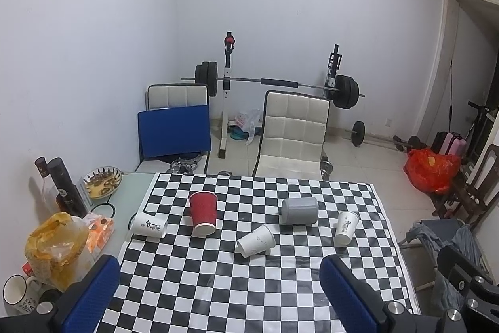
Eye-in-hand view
In the photo, does the barbell rack seen at 226,81 lie right or left of the yellow bag seen at 56,251?
=> right
To head to the red cup seen at 203,213, should the barbell rack seen at 226,81 move down or up in the image?
=> down
With respect to the barbell rack seen at 226,81, where is the plain white cup seen at 255,241 in depth from the camera: farther or closer?
=> closer
